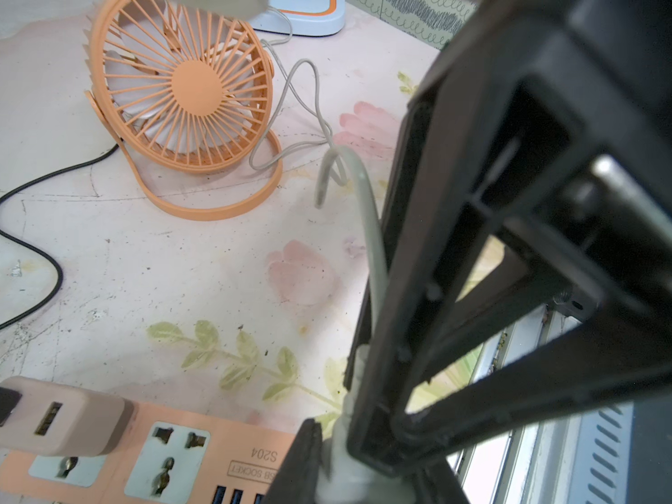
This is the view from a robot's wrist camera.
Distance the end effector must still advance to come level with the peach-orange power strip seen at (221,440)?
(A) 2.1 inches (B) 1.4 inches
A
Left of the end effector or right of it, where's the peach-orange power strip seen at (221,440)?
(A) left (B) right
A
What is the fingertip distance to the peach USB adapter seen at (53,416)?
(A) 5.8 inches (B) 3.8 inches
A
How far apart are the jaw tips and the white two-pin plug seen at (353,482)?
(A) 1.8 inches (B) 1.0 inches (C) 3.2 inches
B
